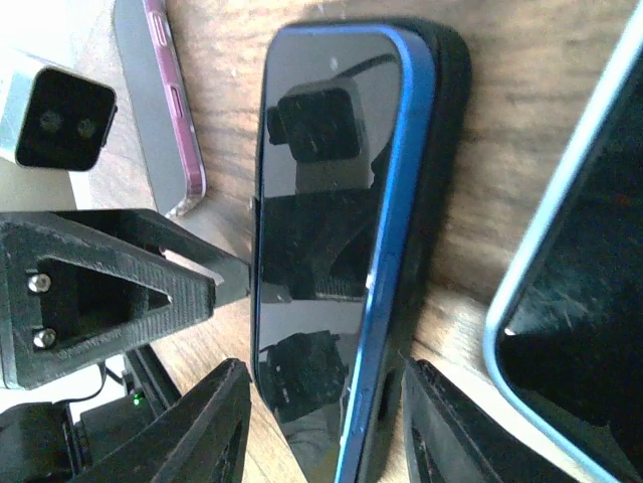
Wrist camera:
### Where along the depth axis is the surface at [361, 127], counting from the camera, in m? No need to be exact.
Around 0.09 metres.

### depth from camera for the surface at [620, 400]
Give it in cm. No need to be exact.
That's 6 centimetres.

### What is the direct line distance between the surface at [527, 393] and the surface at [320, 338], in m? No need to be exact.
Just about 0.06 metres.

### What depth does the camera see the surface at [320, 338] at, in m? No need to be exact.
It's 0.12 metres away.

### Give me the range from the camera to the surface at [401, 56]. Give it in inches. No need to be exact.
Roughly 3 inches.

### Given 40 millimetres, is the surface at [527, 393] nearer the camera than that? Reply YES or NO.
NO

